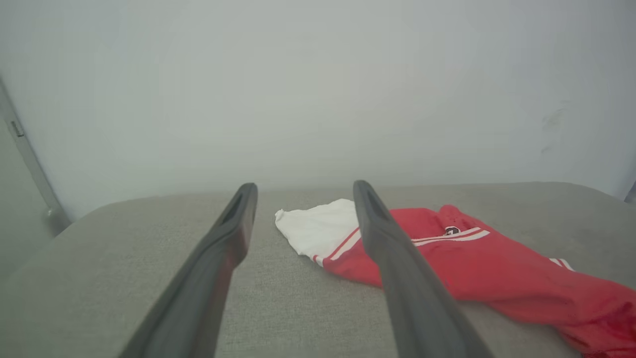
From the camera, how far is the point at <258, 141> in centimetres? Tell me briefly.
Somewhere near 59.6 cm.
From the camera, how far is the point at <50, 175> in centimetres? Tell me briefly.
Somewhere near 56.8 cm.
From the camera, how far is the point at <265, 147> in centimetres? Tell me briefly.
Somewhere near 60.4 cm.
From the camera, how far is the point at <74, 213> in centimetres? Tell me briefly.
Somewhere near 61.5 cm.
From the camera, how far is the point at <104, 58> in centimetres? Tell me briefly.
Somewhere near 48.6 cm.
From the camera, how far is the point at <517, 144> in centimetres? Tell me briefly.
Somewhere near 69.3 cm.
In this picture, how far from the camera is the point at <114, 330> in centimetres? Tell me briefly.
Approximately 21.7 cm.
